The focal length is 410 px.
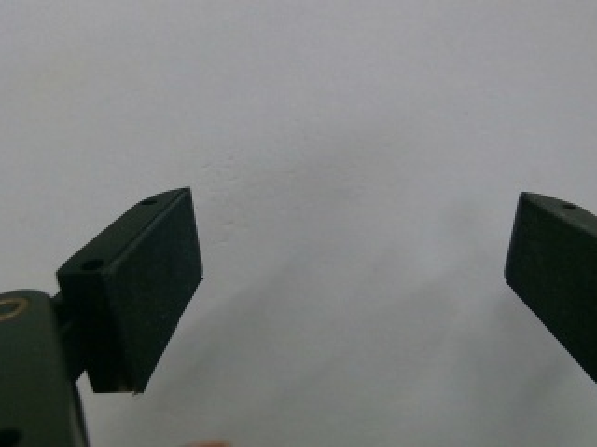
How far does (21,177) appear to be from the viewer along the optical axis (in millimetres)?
158

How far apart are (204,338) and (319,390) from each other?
0.037 m

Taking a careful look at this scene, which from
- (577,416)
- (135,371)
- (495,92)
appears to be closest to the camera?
(135,371)

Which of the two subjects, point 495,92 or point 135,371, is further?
point 495,92

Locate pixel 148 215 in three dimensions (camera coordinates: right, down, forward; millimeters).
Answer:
(-31, -2, 87)

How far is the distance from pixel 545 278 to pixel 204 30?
177 millimetres

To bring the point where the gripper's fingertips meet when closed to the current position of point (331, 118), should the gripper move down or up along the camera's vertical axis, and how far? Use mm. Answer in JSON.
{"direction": "up", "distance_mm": 36}

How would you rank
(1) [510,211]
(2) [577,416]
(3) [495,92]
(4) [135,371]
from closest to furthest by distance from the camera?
1. (4) [135,371]
2. (2) [577,416]
3. (1) [510,211]
4. (3) [495,92]

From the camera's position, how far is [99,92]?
0.582 feet

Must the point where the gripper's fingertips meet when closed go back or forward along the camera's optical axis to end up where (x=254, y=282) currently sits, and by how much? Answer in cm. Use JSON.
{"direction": "forward", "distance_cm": 1.9}

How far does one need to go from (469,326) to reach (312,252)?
5.2cm

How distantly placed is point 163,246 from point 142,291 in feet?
0.038

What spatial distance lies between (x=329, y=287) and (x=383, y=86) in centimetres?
8.9

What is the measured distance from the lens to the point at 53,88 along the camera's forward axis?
181 millimetres

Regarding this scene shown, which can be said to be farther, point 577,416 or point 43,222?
point 43,222

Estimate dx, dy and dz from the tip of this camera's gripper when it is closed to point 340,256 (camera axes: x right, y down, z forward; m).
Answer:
(0.001, 0.015, 0.021)

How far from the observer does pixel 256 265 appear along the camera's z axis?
0.424 feet

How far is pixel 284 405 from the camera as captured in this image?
0.355ft

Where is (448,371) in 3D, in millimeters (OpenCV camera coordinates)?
(41, 40, 107)

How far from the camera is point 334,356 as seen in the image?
0.113 m

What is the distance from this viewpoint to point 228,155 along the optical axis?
153 mm

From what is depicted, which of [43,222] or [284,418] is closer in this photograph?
[284,418]

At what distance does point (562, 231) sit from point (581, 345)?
23 millimetres

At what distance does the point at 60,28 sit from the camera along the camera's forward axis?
0.665 feet

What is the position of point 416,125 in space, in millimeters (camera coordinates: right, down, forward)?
(45, -37, 151)

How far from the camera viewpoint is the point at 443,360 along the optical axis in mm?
109

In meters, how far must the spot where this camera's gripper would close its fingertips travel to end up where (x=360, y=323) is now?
0.035
